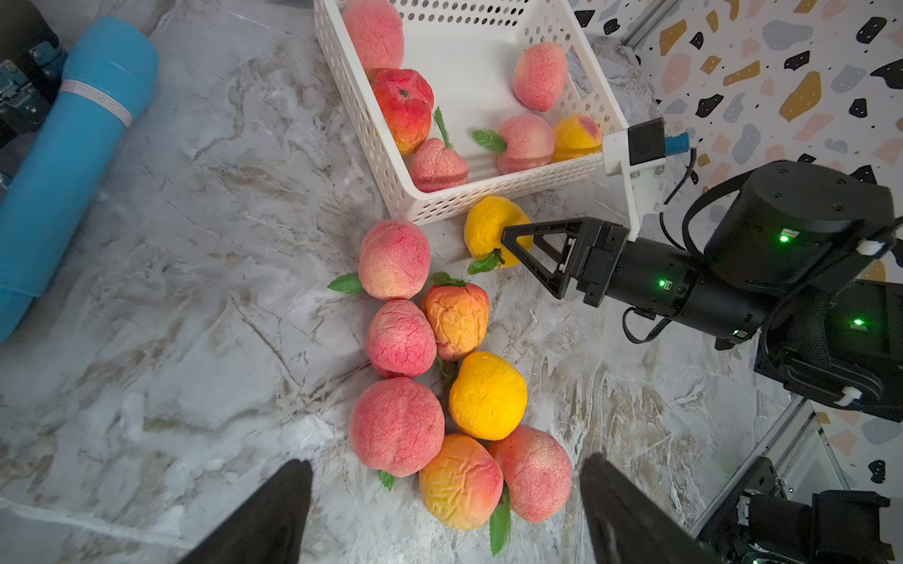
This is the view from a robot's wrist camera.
What horizontal-and-vertical displacement aligns the gripper with the blue cylinder seen at (x=74, y=160), in centimetres?
=> 25 left, 7 up
depth of the blue cylinder seen at (x=74, y=160)
I need it in centimetres. Leave out the unit.
=> 22
